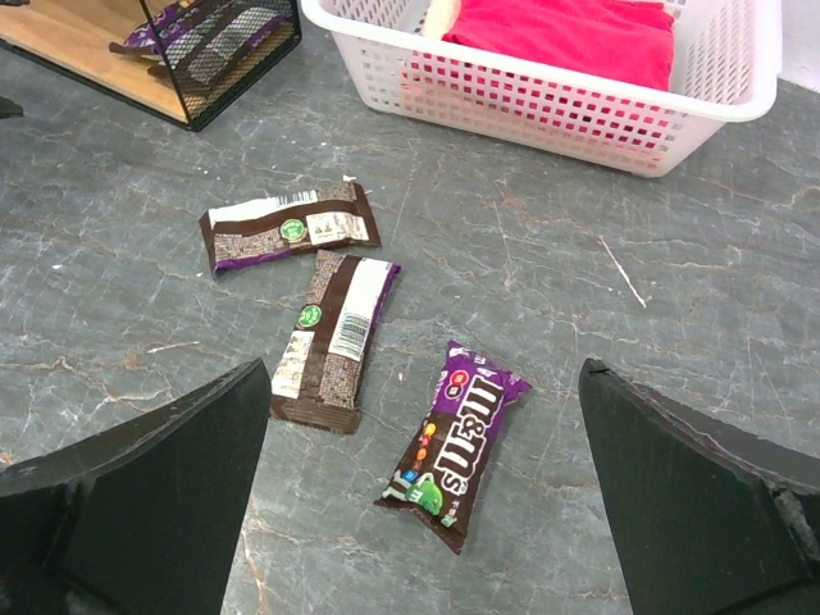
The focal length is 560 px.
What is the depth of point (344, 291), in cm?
37.8
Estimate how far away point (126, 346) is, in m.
0.37
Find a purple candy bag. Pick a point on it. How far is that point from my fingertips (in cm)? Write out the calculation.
Where the fingertips would meet: pixel (423, 371), depth ≈ 15.0 cm
Purple candy bag: pixel (456, 441), depth ≈ 31.7 cm
Ahead = object depth − fingertip depth = 31.7 − 15.0 = 16.7 cm
Right of the fingertips ≈ 1.7 cm
Down from the fingertips ≈ 5.9 cm
Distance = √(ahead² + right² + down²) = √(16.7² + 1.7² + 5.9²) = 17.8 cm
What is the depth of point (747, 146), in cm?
49.5
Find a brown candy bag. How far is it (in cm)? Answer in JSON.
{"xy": [290, 223], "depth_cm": 40.5}
